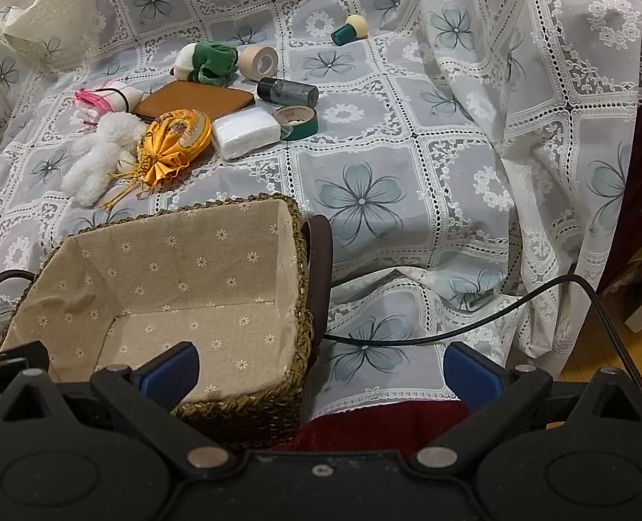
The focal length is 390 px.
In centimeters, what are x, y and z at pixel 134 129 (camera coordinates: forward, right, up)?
(35.8, -19.4, 13.5)

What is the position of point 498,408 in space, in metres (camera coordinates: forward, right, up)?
(0.070, 0.036, -0.030)

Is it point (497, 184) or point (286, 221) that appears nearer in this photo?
point (286, 221)

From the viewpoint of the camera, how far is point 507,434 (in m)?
0.065

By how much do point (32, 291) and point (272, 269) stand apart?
0.214 metres

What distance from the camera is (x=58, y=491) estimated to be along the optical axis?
4.1cm

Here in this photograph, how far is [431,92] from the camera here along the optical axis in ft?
1.328

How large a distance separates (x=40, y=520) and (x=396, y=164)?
0.345 metres

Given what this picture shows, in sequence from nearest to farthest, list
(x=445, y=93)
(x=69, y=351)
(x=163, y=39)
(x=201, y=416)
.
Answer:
1. (x=201, y=416)
2. (x=69, y=351)
3. (x=445, y=93)
4. (x=163, y=39)

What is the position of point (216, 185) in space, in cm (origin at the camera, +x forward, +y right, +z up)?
(33.4, -9.2, 6.6)

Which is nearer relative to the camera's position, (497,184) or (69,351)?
(69,351)

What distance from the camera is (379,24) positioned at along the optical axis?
20.19 inches

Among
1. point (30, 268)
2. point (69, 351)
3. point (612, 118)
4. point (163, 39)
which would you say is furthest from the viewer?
point (163, 39)

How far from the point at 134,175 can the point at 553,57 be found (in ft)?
1.260

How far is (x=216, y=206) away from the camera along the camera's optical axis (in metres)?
0.315

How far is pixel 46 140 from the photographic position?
43.6 centimetres

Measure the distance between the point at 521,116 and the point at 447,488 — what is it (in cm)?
31.3

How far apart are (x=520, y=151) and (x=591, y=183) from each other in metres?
0.075

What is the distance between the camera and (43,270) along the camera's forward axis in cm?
28.0

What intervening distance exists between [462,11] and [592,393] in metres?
0.487

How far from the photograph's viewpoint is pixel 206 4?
0.486 meters

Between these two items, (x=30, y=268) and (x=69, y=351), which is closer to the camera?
(x=69, y=351)

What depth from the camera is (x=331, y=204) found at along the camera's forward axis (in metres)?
0.326
